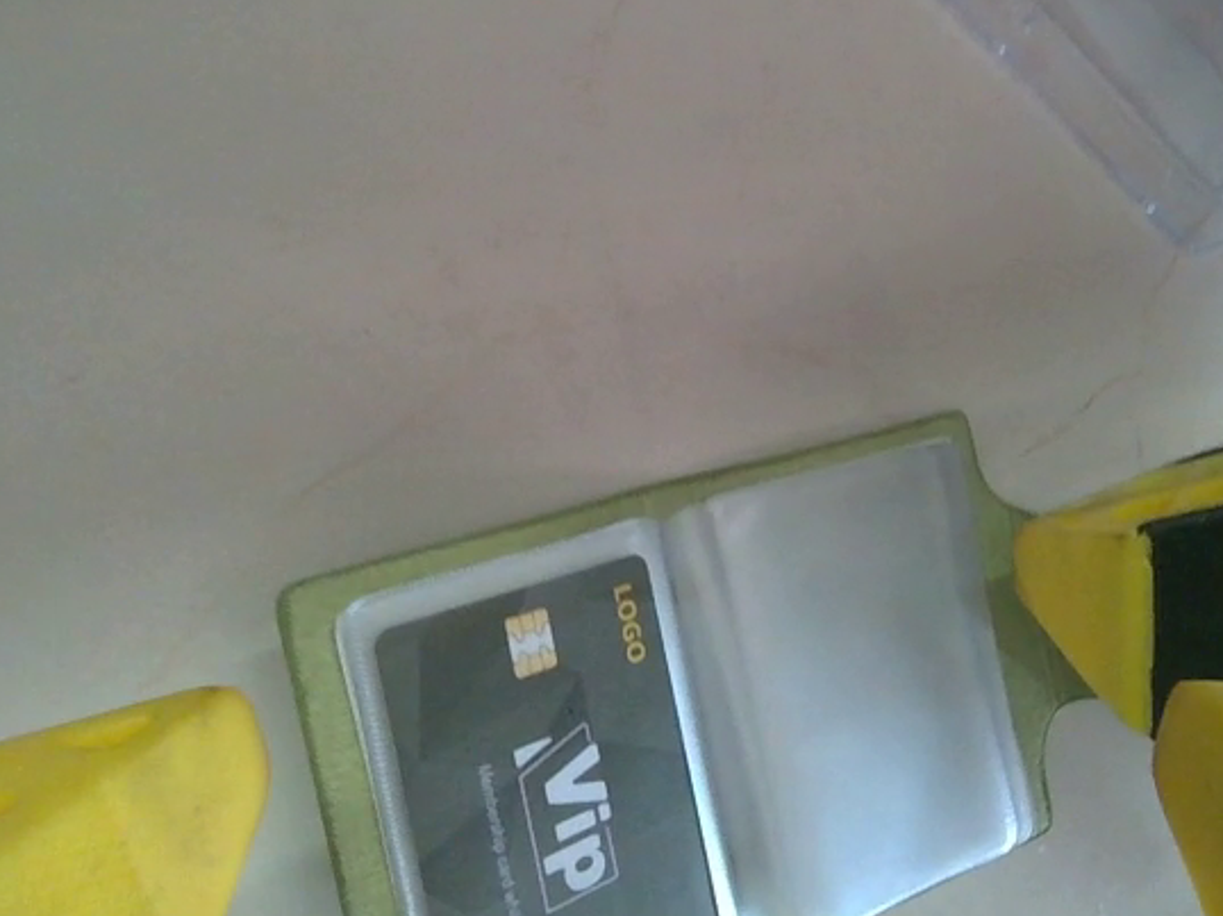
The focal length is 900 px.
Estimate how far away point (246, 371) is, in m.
0.171
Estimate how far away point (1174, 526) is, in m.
0.138
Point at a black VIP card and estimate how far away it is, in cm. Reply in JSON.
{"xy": [533, 705], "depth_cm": 16.4}
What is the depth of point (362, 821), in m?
0.153
